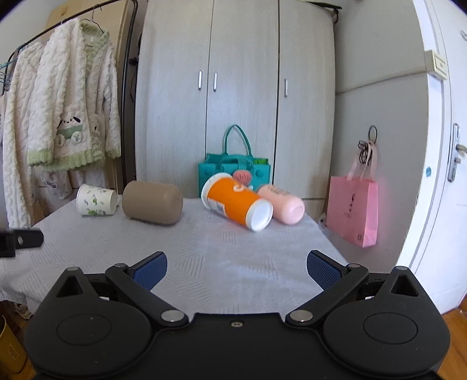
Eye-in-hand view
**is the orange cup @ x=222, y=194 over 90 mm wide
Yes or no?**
no

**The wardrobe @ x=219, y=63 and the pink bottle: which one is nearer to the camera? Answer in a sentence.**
The pink bottle is closest.

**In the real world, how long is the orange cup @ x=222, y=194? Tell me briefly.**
Somewhere around 152 mm.

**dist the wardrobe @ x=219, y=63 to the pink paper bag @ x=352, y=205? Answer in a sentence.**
I'd say 896 mm.

